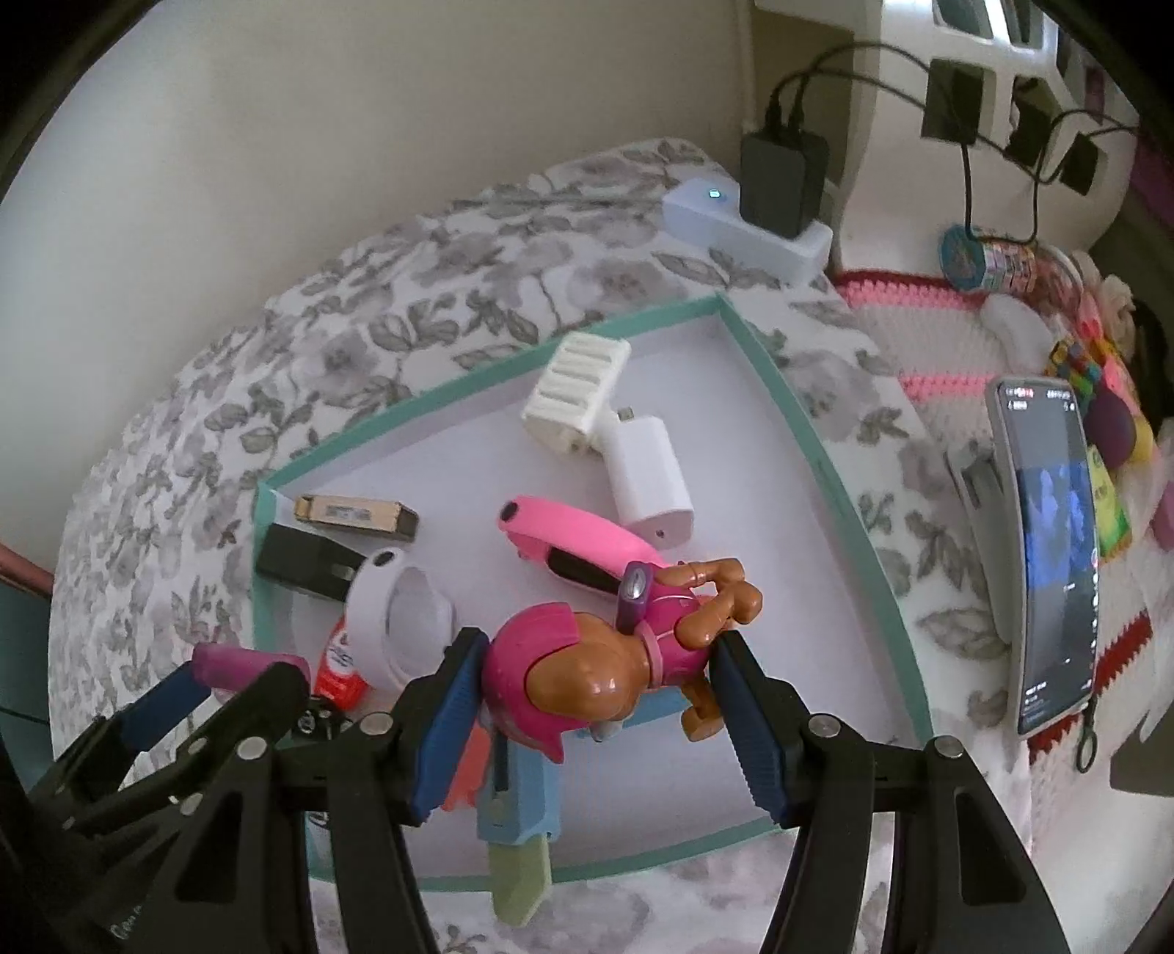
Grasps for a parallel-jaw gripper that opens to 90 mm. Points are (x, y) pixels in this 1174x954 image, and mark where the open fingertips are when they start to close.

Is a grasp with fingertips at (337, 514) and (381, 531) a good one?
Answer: No

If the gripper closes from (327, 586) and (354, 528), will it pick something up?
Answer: No

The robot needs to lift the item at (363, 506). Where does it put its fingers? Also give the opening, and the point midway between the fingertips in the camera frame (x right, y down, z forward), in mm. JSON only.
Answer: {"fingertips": [[349, 556], [367, 489]], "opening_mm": 39, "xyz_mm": [-132, 2, 227]}

